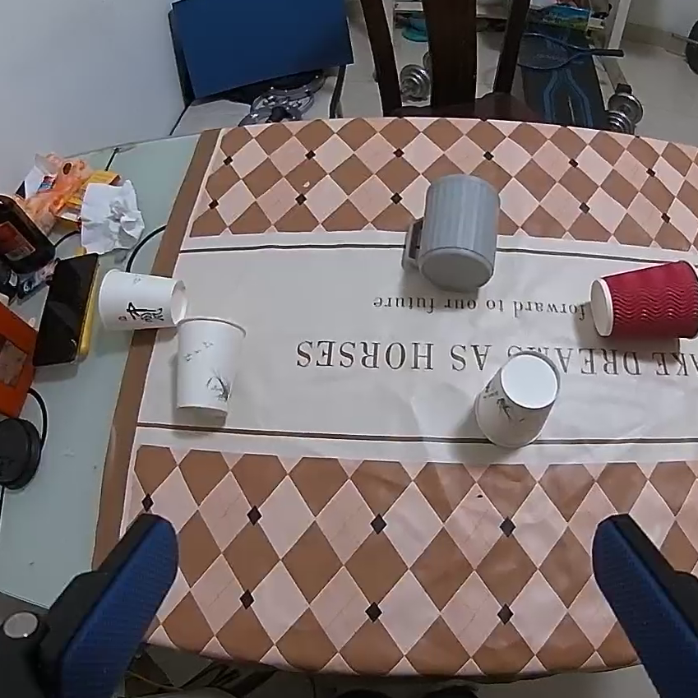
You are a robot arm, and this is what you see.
### Scanning the image like a line of Arabic text, which would you come to first, the bottle seen at <1, 222> or the white paper cup seen at <206, 341>?
The white paper cup.

### To bring the red ribbed paper cup seen at <658, 300> into the middle of the view after focusing on the bottle seen at <1, 222>, should I tell the operator to pan right or left?
Right.

### Which direction, right or left as seen by the camera, moves the red ribbed paper cup seen at <658, 300> horizontally farther from the white paper cup seen at <206, 341>?
Right.

